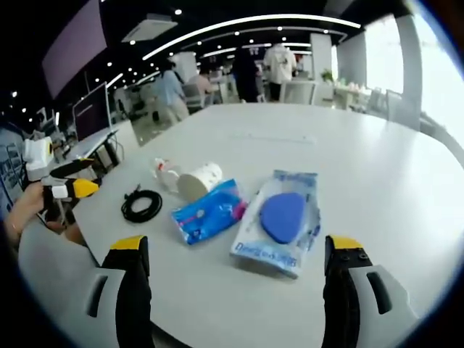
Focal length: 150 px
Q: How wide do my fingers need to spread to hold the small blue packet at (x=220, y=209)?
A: About 6.5 cm.
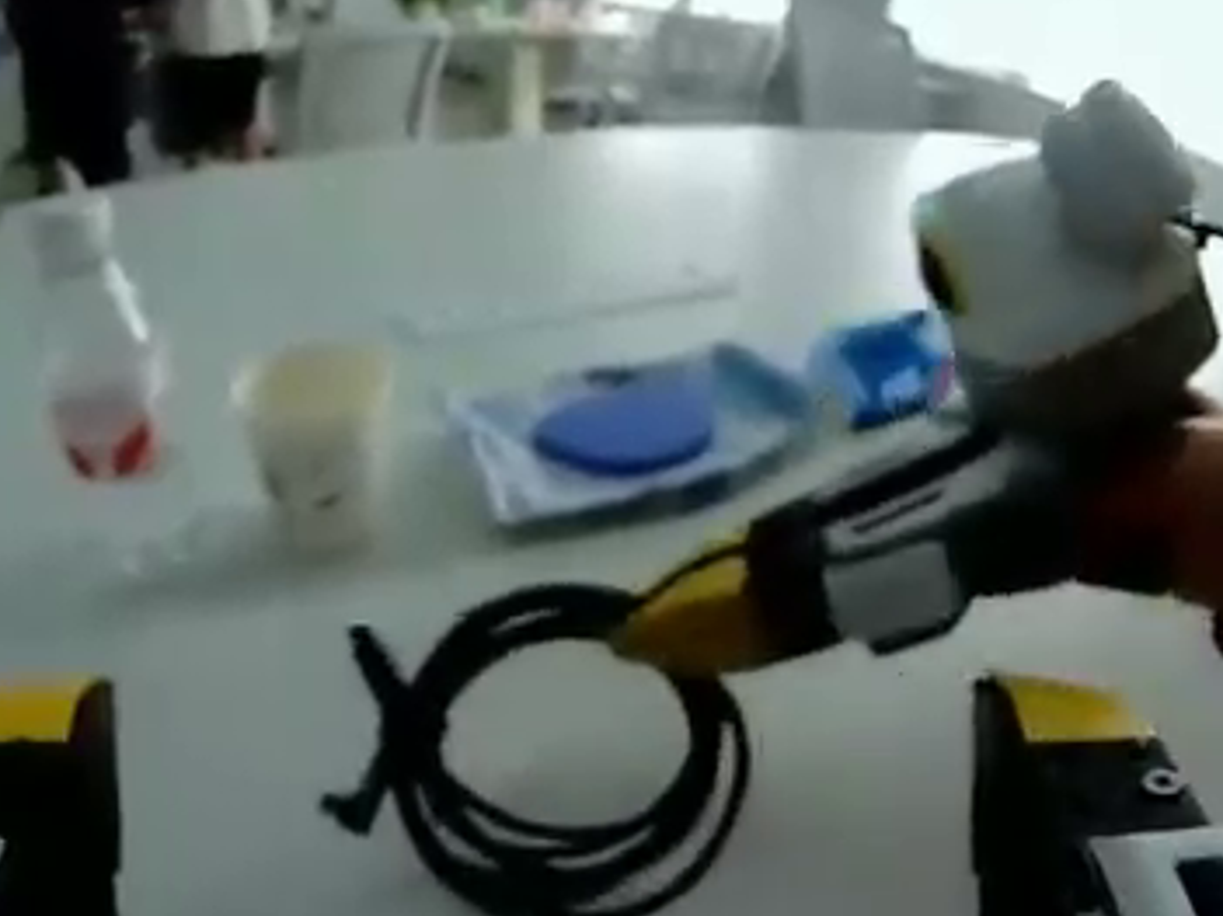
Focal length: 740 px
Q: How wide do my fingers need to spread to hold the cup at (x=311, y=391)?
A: About 5.8 cm.
